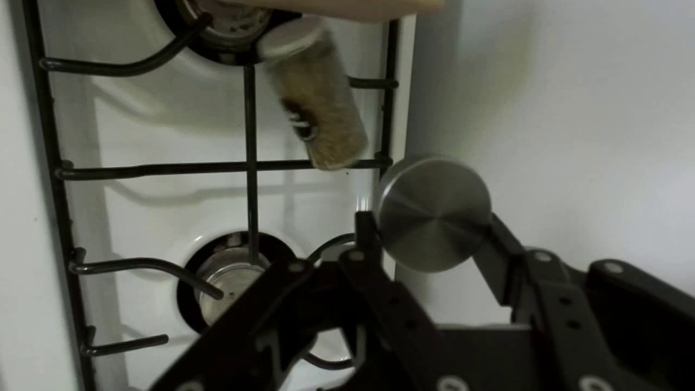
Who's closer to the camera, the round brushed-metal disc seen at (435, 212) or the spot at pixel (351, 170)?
round brushed-metal disc seen at (435, 212)
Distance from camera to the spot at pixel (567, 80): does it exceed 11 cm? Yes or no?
Yes.
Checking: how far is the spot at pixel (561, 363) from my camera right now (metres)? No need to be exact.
0.07
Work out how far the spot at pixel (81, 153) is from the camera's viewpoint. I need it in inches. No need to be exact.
10
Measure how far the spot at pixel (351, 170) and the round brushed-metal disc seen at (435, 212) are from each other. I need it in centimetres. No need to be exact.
19
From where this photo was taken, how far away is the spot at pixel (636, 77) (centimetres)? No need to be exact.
22
